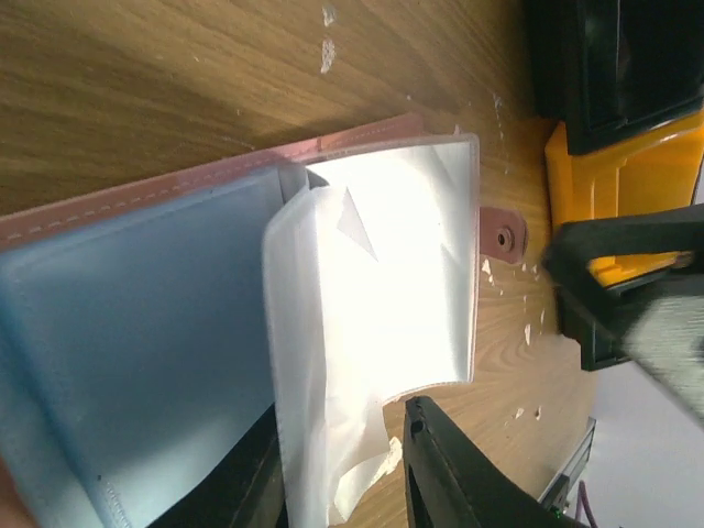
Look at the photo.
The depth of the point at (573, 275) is 127 mm.
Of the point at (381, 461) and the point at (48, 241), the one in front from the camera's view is the point at (48, 241).
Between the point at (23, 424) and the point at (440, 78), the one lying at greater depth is the point at (440, 78).
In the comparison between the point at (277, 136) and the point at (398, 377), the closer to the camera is the point at (277, 136).
